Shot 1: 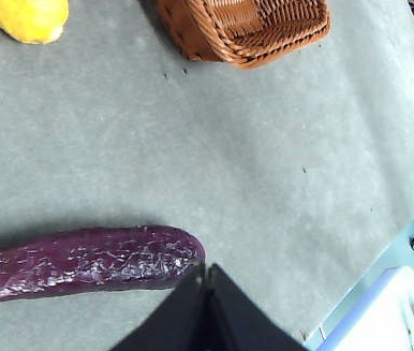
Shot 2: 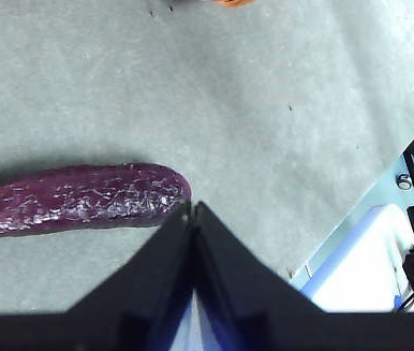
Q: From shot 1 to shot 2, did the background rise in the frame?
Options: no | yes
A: yes
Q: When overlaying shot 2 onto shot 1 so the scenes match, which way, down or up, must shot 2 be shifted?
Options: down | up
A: down
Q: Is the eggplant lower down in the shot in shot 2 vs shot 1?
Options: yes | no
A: no
